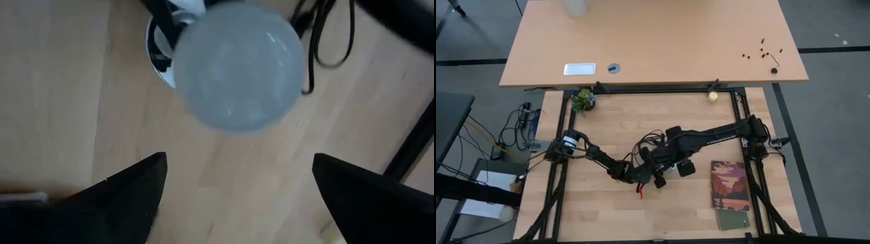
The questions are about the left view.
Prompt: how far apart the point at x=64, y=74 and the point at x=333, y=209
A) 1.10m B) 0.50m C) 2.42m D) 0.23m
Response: D) 0.23m

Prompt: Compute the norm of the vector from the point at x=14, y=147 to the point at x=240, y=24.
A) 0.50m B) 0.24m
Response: B) 0.24m

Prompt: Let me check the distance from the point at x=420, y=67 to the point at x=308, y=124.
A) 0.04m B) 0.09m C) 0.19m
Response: C) 0.19m

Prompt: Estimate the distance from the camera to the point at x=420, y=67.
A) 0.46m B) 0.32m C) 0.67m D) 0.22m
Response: B) 0.32m

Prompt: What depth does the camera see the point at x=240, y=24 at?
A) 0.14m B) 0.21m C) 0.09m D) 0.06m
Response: C) 0.09m

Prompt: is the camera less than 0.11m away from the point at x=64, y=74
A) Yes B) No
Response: B) No

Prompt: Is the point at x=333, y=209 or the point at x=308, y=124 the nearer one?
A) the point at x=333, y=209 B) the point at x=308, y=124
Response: A) the point at x=333, y=209

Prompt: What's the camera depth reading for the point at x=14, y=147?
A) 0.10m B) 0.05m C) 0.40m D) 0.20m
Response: D) 0.20m

